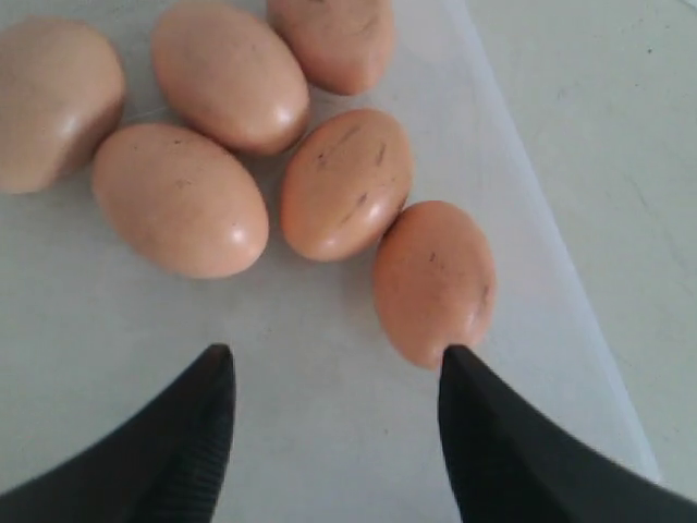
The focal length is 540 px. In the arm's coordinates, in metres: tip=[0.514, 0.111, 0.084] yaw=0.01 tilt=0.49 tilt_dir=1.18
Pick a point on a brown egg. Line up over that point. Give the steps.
Brown egg: pixel (178, 196)
Spot straight below the gripper: (294, 343)
Offset right in the image ≈ -0.041 m
Offset up in the image ≈ 0.046 m
Image right, in the arm's axes = (cos(yaw), sin(yaw)) = (cos(0.01), sin(0.01)) = (1.000, 0.010)
Image up, in the arm's axes = (-sin(yaw), cos(yaw)) = (-0.010, 1.000)
Move = offset right × image right + offset up × image up = -0.041 × (1.000, 0.010) + 0.046 × (-0.010, 1.000) = (-0.041, 0.046) m
Target = tip + move = (0.514, 0.111) + (-0.041, 0.046) = (0.473, 0.157) m
Length of the move = √((-0.041)² + 0.046²) = 0.062 m
Lined up before moving (within 0.02 m)? 0.062 ≥ 0.02, so no
